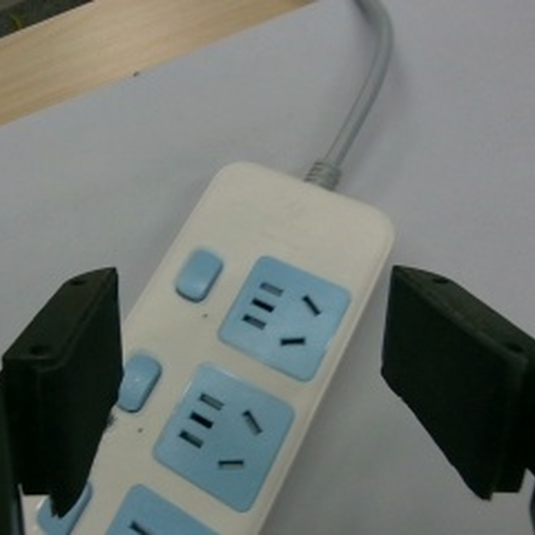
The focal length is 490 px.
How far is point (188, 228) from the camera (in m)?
0.178
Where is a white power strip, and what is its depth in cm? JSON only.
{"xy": [241, 324], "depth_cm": 16.0}
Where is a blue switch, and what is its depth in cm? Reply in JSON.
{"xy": [201, 270], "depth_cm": 16.8}
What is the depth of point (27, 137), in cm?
24.9
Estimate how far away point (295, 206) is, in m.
0.175
